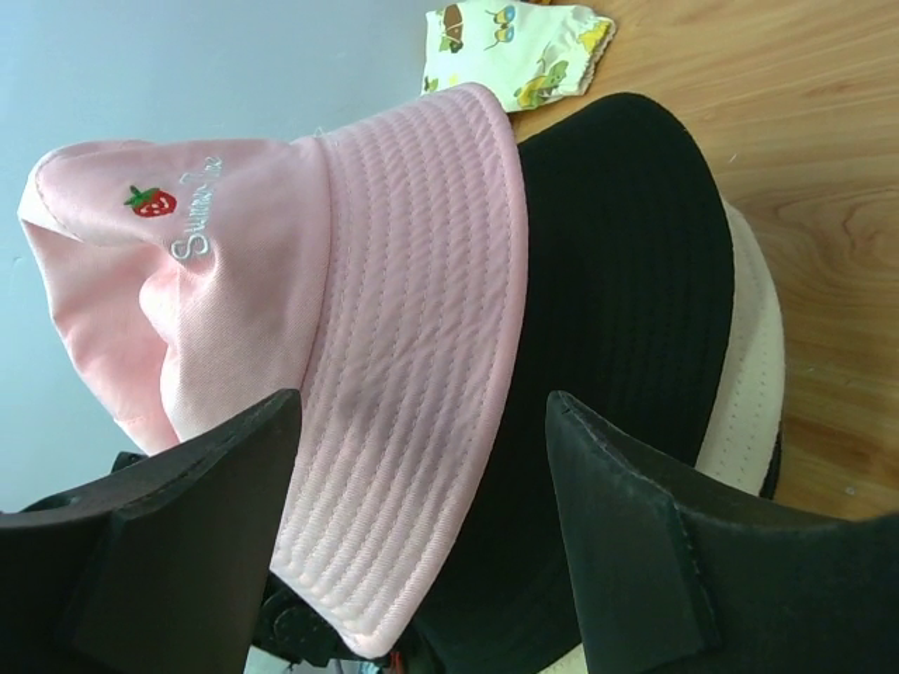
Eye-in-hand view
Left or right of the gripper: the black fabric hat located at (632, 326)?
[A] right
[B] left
A

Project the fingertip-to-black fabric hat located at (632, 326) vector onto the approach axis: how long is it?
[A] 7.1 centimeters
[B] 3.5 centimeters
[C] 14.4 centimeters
B

